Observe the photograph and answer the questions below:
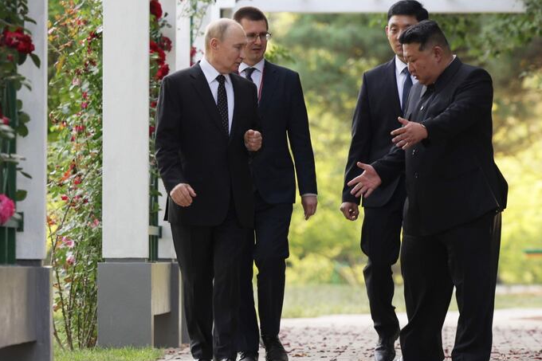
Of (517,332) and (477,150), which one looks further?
(517,332)

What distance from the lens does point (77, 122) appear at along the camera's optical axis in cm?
1792

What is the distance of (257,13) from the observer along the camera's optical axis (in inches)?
602

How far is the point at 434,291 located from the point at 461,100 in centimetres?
119

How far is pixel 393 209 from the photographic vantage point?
14618 mm

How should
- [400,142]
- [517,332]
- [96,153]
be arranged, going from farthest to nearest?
[517,332]
[96,153]
[400,142]

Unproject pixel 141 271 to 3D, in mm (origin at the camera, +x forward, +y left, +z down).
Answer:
(16796, 850, 596)

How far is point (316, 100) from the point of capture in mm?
58406

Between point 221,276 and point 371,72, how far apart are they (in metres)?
2.61

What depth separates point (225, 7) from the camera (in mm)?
26654

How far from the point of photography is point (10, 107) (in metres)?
11.0

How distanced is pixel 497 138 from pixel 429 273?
134ft

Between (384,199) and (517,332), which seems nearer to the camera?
(384,199)

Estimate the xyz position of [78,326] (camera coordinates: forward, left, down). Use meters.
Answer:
(17.44, 1.31, 0.99)

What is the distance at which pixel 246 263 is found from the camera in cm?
1463

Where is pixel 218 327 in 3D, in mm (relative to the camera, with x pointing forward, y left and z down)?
(12992, 265, 744)

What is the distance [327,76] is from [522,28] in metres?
27.3

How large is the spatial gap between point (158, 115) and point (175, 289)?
595 centimetres

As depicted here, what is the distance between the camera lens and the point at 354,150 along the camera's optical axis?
591 inches

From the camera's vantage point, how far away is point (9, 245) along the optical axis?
11.0 m

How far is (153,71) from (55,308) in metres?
1.86

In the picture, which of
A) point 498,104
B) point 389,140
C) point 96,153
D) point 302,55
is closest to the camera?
point 389,140

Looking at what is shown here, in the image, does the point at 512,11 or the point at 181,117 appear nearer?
the point at 181,117
